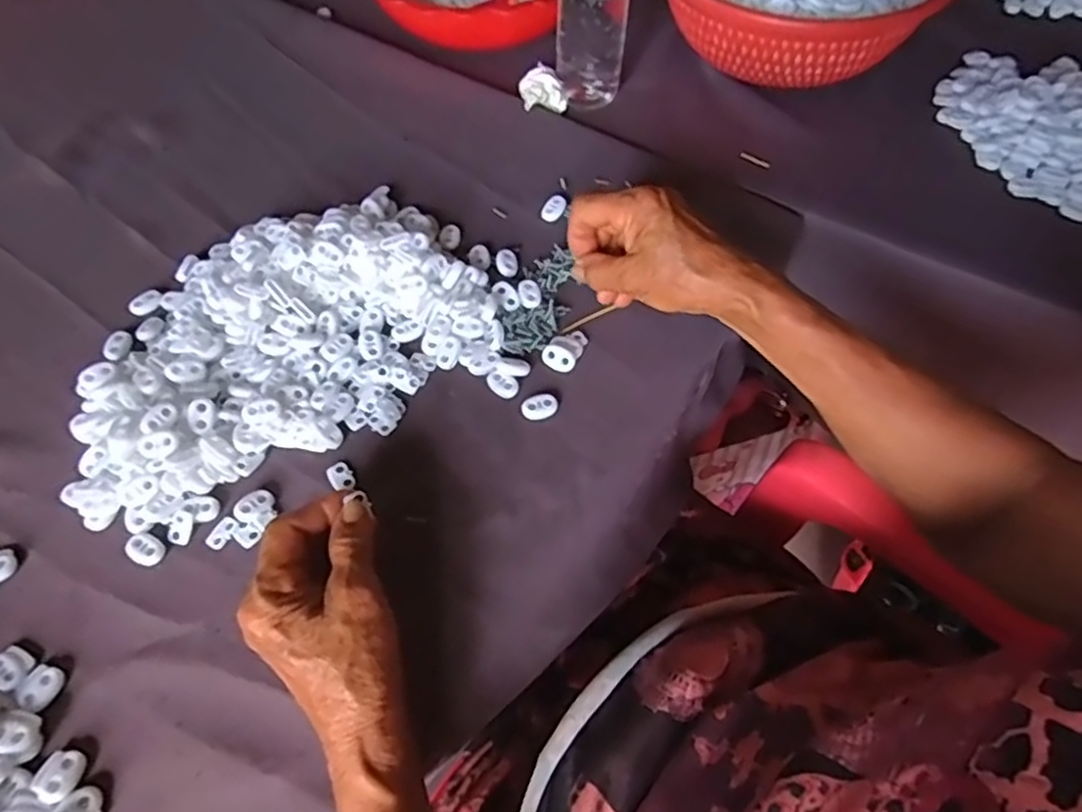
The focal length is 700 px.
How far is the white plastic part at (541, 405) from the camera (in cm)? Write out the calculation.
Opposite edges: (520, 406), (558, 406)
Actual span ≈ 2.4 cm
Apparent span = 558 − 520 = 38 px
Distance = focal length × actual span / apparent span = 700 × 2.4 / 38 = 44.2 cm
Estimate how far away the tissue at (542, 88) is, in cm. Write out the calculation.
Opposite edges: (538, 62), (563, 113)
Actual span ≈ 5.0 cm
Apparent span = √((563 − 538)² + (113 − 62)²) = 57 px
Distance = focal length × actual span / apparent span = 700 × 5.0 / 57 = 61.4 cm
